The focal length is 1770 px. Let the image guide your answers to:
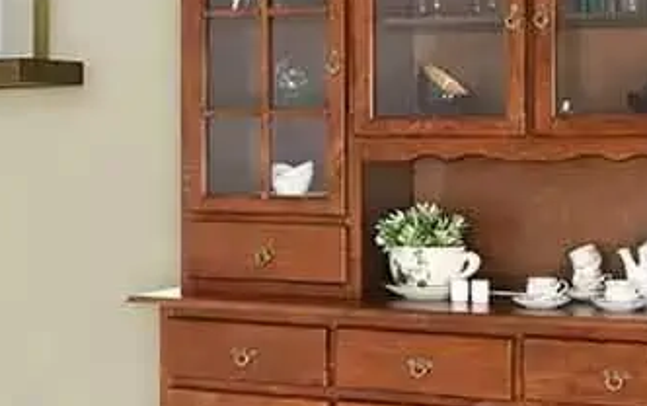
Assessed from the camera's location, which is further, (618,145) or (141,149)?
(141,149)

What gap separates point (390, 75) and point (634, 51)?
557 mm

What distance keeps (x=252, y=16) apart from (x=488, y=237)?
2.43 feet

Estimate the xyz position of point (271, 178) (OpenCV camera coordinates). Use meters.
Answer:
(-0.12, -0.06, 4.07)

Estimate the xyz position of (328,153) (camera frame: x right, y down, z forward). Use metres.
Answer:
(0.01, -0.11, 3.99)

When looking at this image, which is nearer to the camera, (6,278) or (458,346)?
(458,346)

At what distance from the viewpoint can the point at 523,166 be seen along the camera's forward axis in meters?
4.08

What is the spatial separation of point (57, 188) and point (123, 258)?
275mm

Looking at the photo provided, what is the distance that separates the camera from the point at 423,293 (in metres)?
3.93

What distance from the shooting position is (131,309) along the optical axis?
4743 mm

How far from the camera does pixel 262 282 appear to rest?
160 inches

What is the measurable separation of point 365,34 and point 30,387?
1579 mm

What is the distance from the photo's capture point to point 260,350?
3935 mm

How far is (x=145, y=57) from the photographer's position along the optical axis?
468cm

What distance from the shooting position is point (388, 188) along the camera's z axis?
4089 mm

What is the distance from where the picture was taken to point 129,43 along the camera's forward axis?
185 inches

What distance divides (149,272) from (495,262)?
1035mm

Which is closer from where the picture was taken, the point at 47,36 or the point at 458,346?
the point at 458,346

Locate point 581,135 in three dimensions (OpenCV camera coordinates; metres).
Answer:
(0.54, -0.14, 3.69)

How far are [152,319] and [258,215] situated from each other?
0.76m

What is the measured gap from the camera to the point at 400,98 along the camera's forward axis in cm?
391
